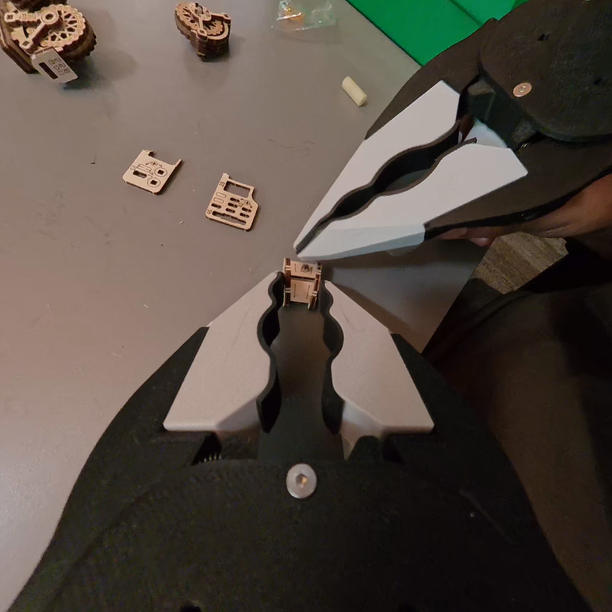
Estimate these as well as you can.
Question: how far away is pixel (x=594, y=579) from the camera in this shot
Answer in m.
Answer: 0.095

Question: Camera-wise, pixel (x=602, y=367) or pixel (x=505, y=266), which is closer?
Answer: pixel (x=602, y=367)

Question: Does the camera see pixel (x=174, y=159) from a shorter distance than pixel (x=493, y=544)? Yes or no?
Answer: No.

